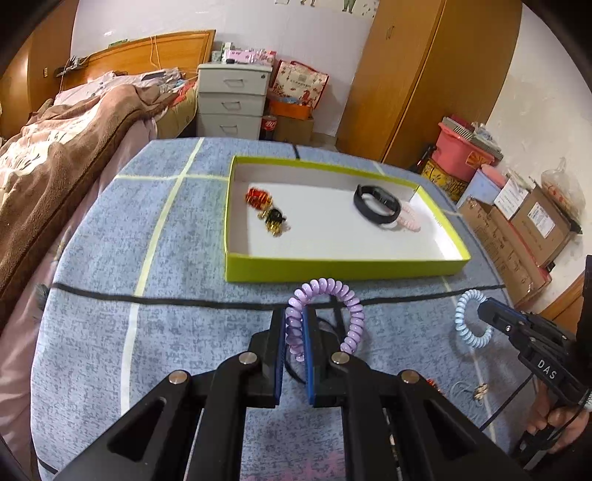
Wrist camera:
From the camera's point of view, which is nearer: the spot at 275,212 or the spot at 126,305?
Comparing the spot at 275,212 and the spot at 126,305, the smaller distance from the camera belongs to the spot at 126,305.
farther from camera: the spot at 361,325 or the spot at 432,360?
In terms of distance to the camera, between the spot at 361,325 and the spot at 432,360 the larger belongs to the spot at 432,360.
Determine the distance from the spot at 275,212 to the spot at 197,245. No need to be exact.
The spot at 275,212 and the spot at 197,245 sit about 0.08 meters from each other.
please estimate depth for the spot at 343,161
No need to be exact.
The spot at 343,161 appears at a camera distance of 0.35 meters.
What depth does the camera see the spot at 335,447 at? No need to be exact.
The estimated depth of the spot at 335,447 from the camera is 0.11 meters.
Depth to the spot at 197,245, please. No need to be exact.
The spot at 197,245 is at a depth of 0.19 meters.
